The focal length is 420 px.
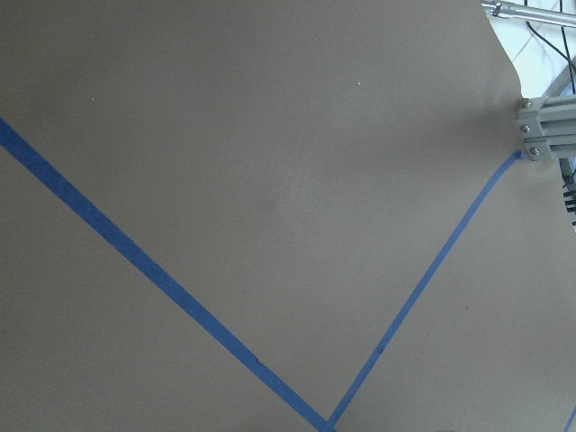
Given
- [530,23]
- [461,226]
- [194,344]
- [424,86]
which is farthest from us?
[530,23]

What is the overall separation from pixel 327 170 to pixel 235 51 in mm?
113

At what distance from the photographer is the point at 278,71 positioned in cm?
30.7

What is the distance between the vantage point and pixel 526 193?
48.7cm

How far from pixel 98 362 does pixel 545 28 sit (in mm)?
764

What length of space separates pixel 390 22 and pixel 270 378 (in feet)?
1.023

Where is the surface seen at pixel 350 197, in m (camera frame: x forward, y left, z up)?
(0.351, -0.053, 0.017)

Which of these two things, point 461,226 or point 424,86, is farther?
point 461,226

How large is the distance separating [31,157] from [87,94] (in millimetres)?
48

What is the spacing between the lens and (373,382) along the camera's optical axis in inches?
14.99

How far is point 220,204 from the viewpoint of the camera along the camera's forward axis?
292 millimetres

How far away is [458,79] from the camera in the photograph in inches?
16.11

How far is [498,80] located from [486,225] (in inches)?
6.08

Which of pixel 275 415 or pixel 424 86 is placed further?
pixel 424 86

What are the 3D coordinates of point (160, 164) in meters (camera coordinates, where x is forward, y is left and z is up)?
(0.268, 0.082, 0.034)

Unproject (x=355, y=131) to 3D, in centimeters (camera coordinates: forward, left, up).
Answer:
(34.8, -5.6, 7.2)

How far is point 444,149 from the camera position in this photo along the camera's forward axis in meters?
0.406

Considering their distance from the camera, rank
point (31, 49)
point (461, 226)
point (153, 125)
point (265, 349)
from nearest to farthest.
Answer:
point (31, 49)
point (153, 125)
point (265, 349)
point (461, 226)

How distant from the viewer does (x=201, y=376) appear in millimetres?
294

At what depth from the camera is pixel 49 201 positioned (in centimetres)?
23.8

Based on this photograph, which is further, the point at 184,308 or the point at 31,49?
the point at 184,308

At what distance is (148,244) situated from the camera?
0.879ft

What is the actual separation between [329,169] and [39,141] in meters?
0.202
